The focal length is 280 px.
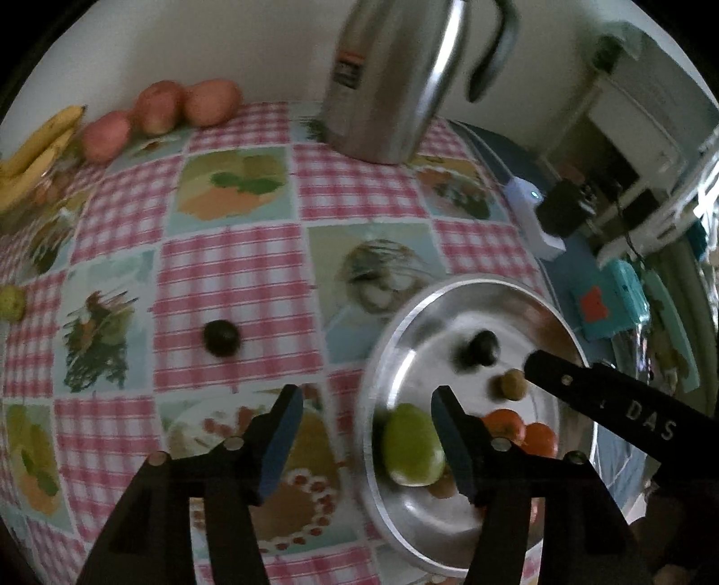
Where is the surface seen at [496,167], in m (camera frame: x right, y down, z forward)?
(0.200, -0.226, 0.339)

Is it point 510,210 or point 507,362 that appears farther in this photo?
point 510,210

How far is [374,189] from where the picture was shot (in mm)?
249

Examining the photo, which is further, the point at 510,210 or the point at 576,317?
the point at 510,210

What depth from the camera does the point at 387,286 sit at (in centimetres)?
21.3

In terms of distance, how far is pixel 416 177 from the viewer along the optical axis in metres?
0.275

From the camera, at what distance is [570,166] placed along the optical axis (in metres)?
0.415

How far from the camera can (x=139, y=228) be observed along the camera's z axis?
0.578 feet

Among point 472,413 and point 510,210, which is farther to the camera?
point 510,210

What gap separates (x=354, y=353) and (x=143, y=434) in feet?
0.535

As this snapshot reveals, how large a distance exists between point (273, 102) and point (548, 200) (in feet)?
1.252

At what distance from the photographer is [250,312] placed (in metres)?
0.180

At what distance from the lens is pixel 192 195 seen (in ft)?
0.655

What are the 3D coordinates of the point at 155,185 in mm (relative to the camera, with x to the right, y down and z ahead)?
(-209, -132, 194)

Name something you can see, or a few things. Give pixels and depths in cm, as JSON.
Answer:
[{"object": "shiny steel basin", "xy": [382, 360], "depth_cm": 15.7}, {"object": "dark round plum", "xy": [482, 348], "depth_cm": 19.3}, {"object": "checked tablecloth", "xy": [224, 279], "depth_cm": 18.3}]

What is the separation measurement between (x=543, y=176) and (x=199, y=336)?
58.1 cm

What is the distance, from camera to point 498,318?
0.219m

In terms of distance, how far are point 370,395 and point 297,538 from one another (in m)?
0.110
